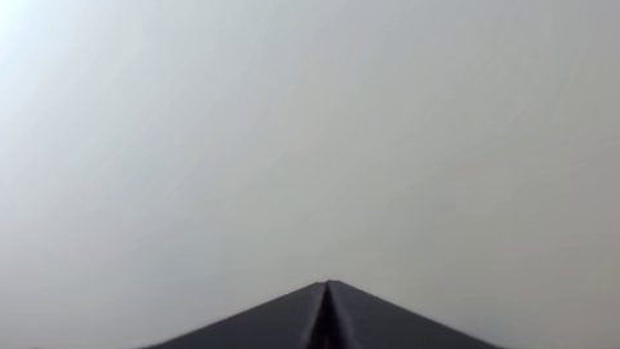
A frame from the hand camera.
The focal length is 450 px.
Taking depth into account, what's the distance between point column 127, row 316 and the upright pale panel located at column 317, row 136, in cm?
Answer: 50.2 cm
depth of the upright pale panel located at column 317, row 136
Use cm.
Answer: 66.7 cm
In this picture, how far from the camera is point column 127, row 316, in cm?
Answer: 77.9 cm
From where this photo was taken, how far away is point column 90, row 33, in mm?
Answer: 724 mm
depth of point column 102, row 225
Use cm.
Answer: 76.3 cm
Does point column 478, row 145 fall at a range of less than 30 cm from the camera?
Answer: no
